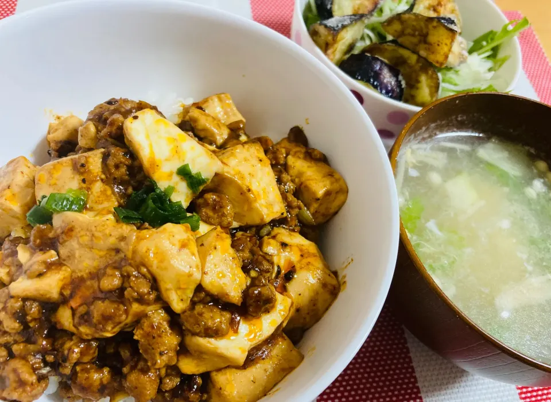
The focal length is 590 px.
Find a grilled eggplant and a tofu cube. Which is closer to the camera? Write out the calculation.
Grilled eggplant: at (422, 35), depth ~ 33.6 cm
Tofu cube: at (231, 341), depth ~ 20.0 cm
Compare the depths: 20.0 < 33.6
Closer to the camera: tofu cube
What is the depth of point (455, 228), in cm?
28.4
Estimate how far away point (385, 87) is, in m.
0.33
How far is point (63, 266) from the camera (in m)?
0.20
